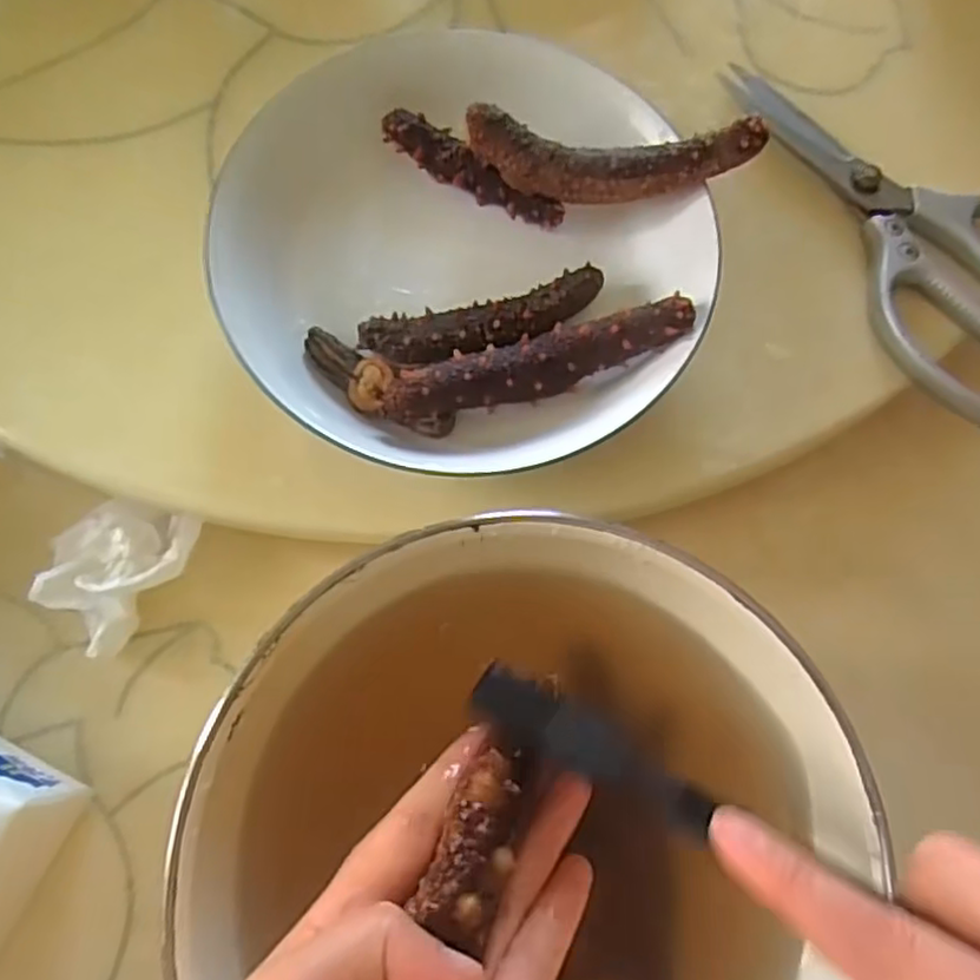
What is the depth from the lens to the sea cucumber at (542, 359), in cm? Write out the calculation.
Edges: (347, 396), (695, 324)
Physical size across the view ≈ 12.9 cm
Size in pixels = √((695 − 347)² + (396 − 324)²) = 355 px
Focal length ≈ 770 px
Distance from the camera = focal length × physical size ÷ size in pixels = 770 × 12.9 ÷ 355 = 28.0 cm
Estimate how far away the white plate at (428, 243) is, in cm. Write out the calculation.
Edges: (204, 253), (721, 253)
Physical size across the view ≈ 19.9 cm
Size in pixels = 721 − 204 = 517 px
Distance from the camera = focal length × physical size ÷ size in pixels = 770 × 19.9 ÷ 517 = 29.6 cm
